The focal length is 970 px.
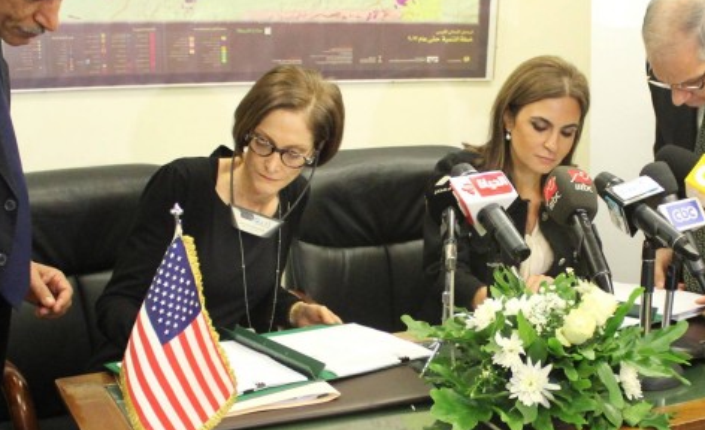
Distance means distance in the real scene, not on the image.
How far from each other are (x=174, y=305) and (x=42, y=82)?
1555mm

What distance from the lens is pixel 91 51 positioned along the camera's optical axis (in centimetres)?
288

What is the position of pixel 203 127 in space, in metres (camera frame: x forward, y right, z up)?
(3.13, -0.48, 0.28)

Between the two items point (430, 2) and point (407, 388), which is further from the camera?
point (430, 2)

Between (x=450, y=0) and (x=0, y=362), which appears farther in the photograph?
(x=450, y=0)

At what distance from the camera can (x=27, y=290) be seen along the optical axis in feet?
6.23

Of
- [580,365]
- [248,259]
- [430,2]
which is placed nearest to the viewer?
[580,365]

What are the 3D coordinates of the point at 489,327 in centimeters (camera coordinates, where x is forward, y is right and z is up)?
(169, 24, -20)

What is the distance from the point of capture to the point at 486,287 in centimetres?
236

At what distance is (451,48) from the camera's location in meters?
3.46

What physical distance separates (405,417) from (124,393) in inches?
21.3

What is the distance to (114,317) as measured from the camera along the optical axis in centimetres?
216

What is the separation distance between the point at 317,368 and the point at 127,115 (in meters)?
1.43

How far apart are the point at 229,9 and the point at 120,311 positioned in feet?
4.10

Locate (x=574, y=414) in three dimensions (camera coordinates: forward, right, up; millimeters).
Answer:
(1674, 380, -341)

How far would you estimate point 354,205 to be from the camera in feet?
9.40

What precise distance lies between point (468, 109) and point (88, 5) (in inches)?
55.9

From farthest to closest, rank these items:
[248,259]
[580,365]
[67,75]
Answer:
[67,75], [248,259], [580,365]

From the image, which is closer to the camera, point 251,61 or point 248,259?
point 248,259

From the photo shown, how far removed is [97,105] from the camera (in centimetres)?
295

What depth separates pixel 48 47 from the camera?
2811 mm

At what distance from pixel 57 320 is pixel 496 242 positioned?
126 cm

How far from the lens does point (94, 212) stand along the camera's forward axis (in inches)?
98.3
